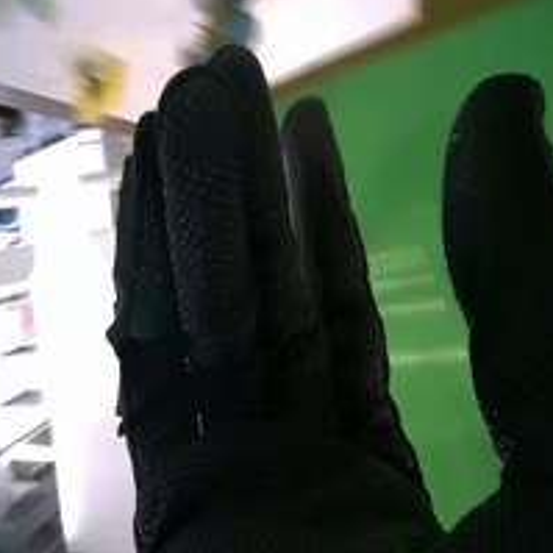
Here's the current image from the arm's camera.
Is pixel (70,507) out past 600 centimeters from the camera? no
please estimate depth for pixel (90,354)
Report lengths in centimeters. ~290 centimeters
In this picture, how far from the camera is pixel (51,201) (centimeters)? ~289 centimeters
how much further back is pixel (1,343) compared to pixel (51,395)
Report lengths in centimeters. ~52 centimeters
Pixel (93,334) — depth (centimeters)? ~288 centimeters
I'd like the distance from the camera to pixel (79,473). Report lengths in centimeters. ~302 centimeters
